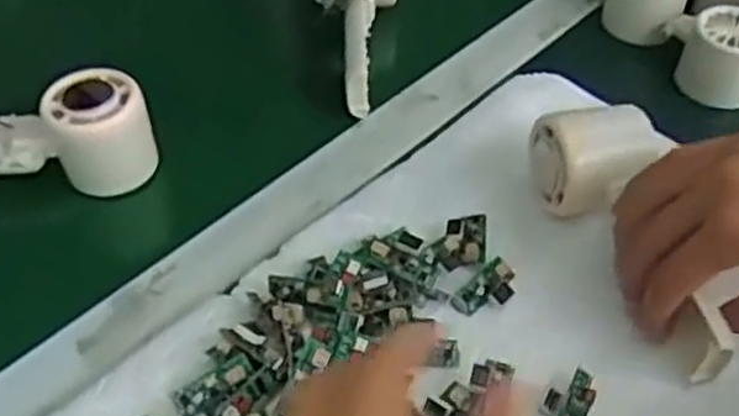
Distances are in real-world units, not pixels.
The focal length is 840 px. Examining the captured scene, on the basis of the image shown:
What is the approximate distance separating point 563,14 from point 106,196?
0.348 metres

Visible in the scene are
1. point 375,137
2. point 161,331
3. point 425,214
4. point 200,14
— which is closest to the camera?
point 161,331

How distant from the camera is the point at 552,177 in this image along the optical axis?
0.462m

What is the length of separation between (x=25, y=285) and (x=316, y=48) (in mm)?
490

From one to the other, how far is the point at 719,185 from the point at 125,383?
0.946 feet

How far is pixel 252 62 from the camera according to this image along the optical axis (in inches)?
37.39

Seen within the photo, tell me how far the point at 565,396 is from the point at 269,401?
0.453 ft

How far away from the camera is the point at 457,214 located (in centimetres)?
47.6

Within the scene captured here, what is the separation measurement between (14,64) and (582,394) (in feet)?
2.511

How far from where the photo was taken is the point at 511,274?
0.441 metres

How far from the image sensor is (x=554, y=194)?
463mm

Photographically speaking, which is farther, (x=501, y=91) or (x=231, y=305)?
(x=501, y=91)

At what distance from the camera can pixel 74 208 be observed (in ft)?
1.696

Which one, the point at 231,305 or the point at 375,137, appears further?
the point at 375,137

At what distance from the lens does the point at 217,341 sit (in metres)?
0.411

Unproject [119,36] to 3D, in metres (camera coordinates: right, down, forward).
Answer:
(-0.276, -0.189, 0.950)

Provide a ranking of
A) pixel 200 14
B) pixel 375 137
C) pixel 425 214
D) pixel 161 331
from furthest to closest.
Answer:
pixel 200 14
pixel 375 137
pixel 425 214
pixel 161 331

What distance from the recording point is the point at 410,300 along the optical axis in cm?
42.0

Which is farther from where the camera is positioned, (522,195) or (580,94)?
(580,94)

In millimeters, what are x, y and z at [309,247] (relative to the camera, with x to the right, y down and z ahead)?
(-33, 22, 459)

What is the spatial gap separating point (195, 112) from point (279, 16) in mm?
142

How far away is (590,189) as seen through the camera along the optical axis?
450mm

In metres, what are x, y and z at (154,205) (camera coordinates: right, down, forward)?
(-0.134, -0.001, 0.532)
